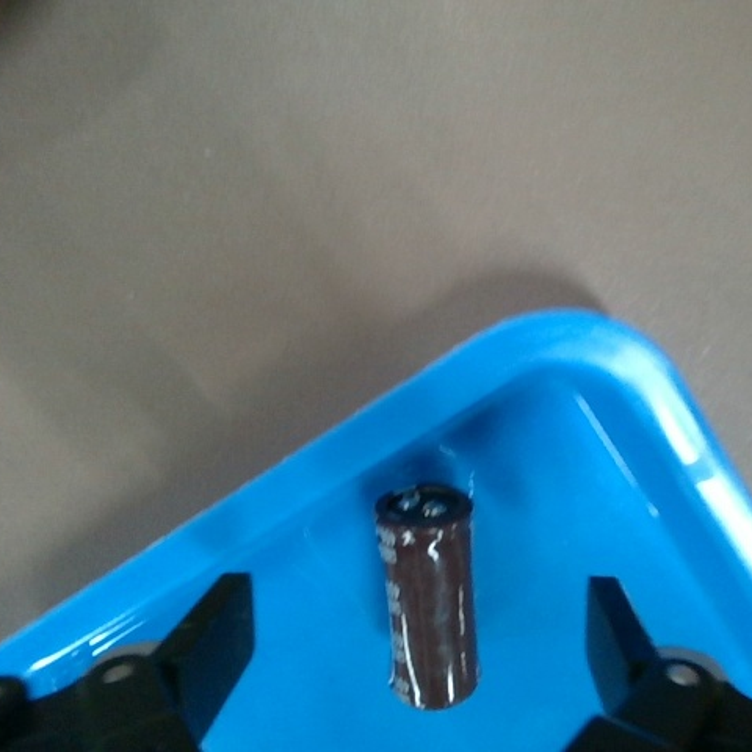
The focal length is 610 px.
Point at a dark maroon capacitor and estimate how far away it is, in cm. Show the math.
Position in the image: (423, 520)
Edges: (423, 486), (431, 708)
Span in pixels = √((431 - 423)² + (708 - 486)²) = 222 px
Actual span ≈ 6.5 cm
Distance = focal length × actual span / span in pixels = 610 × 6.5 / 222 = 17.9 cm
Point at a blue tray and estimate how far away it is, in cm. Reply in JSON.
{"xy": [558, 419], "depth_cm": 18.4}
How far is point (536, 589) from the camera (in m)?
0.200
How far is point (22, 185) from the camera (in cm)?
17.4
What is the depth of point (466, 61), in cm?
16.2
